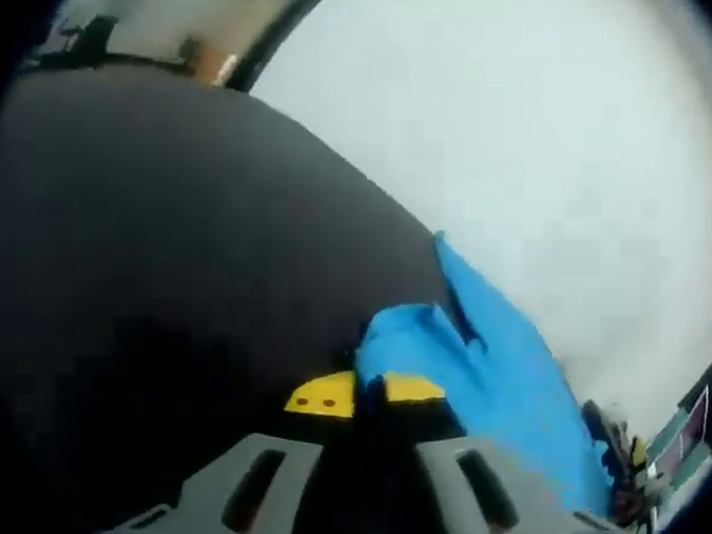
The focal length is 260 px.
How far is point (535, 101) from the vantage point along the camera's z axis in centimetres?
44.3

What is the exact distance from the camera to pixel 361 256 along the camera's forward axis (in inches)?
9.39

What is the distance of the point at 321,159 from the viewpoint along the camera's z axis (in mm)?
435

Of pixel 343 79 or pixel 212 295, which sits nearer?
pixel 212 295

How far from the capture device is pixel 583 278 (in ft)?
1.936

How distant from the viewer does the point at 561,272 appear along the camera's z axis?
60.5 centimetres

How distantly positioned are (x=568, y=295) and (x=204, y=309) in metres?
0.923

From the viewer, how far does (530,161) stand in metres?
0.515

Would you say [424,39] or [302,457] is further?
[424,39]

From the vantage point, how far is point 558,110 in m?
0.430

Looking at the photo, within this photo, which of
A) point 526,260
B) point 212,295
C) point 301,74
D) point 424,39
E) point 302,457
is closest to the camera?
point 302,457

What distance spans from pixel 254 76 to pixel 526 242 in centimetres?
90.3

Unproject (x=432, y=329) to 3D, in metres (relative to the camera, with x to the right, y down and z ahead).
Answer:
(0.057, 0.048, 0.185)

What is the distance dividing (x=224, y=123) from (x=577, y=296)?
3.305ft

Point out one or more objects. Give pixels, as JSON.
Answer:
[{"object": "dark tabletop", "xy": [160, 245]}]

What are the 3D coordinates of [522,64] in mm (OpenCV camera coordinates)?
(423, -528, 406)

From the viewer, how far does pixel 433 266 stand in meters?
0.386

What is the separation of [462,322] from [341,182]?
277 millimetres
